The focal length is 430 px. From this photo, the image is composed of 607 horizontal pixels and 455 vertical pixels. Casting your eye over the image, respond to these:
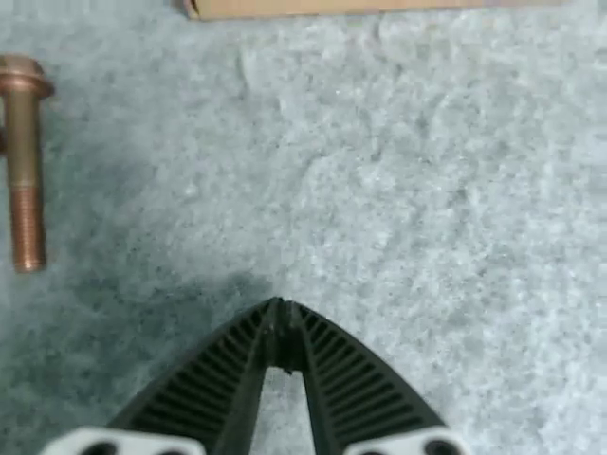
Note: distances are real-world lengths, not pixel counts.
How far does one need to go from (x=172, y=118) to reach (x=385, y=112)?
76 mm

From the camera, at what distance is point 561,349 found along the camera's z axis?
14.1cm

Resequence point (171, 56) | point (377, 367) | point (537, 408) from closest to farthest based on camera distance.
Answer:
point (377, 367)
point (537, 408)
point (171, 56)

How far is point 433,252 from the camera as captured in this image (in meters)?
0.14

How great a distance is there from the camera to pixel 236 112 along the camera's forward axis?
0.504 feet

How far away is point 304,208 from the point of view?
0.481 feet

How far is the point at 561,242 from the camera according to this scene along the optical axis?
149 mm

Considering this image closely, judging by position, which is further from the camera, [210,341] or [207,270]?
[207,270]

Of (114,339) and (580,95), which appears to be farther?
(580,95)

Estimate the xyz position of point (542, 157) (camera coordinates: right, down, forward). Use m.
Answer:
(0.082, -0.025, 0.155)

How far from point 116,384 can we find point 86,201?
0.06 m

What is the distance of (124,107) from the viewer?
15.3 cm

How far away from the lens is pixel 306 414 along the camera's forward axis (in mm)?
134

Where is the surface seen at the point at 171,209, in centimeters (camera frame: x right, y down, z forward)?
(-4.9, -0.6, 14.7)

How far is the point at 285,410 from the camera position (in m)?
0.13

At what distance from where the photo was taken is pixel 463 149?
0.498 feet

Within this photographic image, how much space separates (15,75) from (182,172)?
6.7cm

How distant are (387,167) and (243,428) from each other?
95 mm

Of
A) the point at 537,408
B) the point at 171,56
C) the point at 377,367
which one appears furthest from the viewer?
the point at 171,56

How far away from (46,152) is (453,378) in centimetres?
15.7

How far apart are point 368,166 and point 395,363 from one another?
0.07 m

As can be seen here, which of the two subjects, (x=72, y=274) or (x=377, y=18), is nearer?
(x=72, y=274)

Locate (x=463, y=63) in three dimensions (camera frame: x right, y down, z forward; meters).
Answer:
(0.056, -0.062, 0.162)
